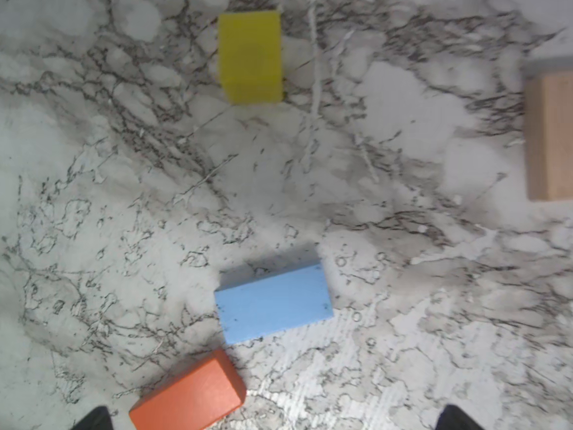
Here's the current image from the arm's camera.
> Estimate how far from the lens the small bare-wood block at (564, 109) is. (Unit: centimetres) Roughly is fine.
It's 16 cm away.
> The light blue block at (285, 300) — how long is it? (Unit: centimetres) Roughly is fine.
I'd guess 6 cm.
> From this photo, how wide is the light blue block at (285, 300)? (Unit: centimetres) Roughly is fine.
Best guess: 3 cm.
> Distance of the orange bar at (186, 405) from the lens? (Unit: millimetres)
Approximately 183 mm.
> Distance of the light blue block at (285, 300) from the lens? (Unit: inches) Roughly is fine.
Depth: 7 in.
